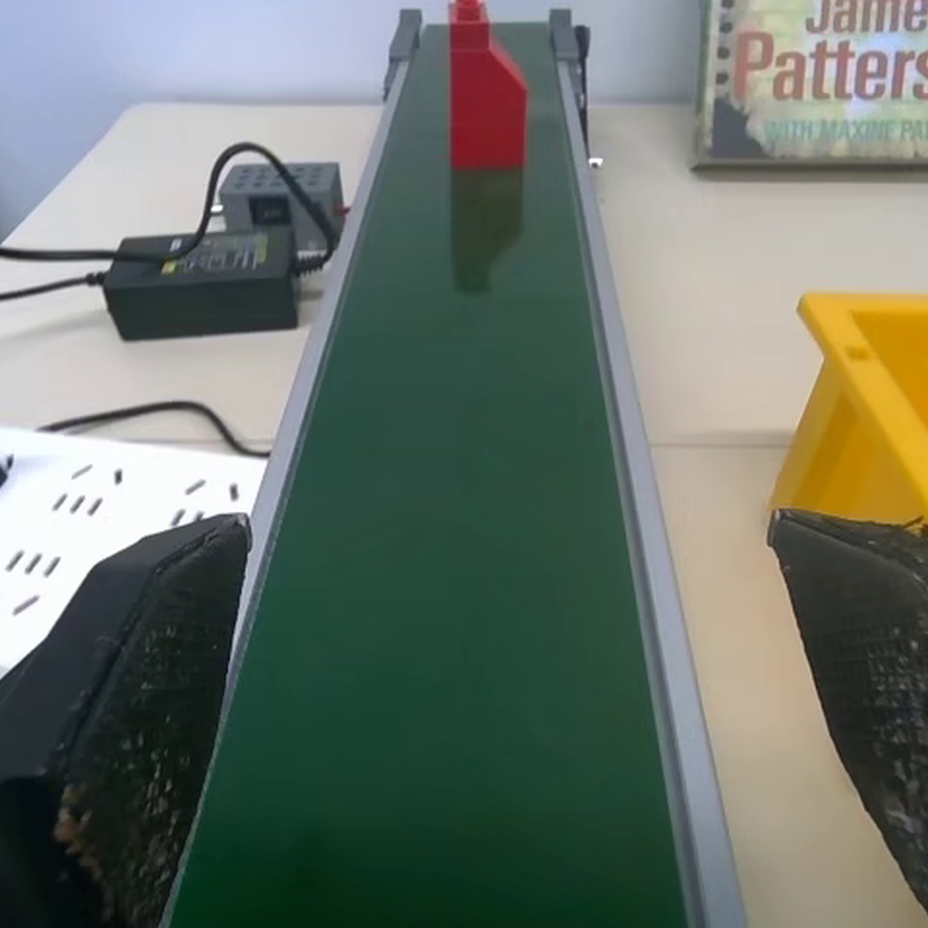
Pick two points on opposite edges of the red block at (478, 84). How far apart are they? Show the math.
Physical span ≈ 3.1 cm
Edges: (452, 85), (525, 84)
Apparent span = sqrt((525 - 452)^2 + (85 - 84)^2) = 73 px
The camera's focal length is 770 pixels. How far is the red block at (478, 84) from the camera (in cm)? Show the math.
Depth = focal length * physical span / apparent span = 770 * 3.1 / 73 = 32.7 cm
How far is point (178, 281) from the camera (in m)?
0.370
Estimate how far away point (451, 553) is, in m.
0.172
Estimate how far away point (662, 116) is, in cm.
59.8
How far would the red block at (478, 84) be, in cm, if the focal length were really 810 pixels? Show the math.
Depth = focal length * physical span / apparent span = 810 * 3.1 / 73 = 34.4 cm
